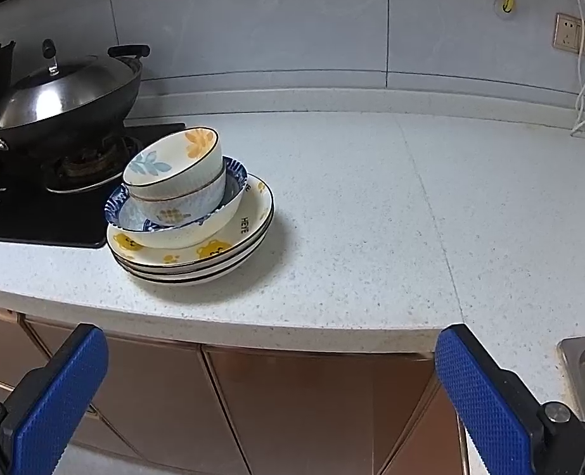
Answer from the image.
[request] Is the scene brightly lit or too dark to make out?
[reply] Brightly lit.
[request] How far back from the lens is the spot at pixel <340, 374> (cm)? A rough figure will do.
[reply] 45 cm
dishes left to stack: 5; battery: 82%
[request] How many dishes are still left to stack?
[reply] 5 dishes
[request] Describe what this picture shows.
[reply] A kitchen counter holds a stack of patterned bowls and plates beside a stove with a lidded wok, with two blue-padded gripper fingers in the foreground.
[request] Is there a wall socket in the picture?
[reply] Yes, at the top right.
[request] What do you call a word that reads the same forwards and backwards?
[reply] A palindrome.
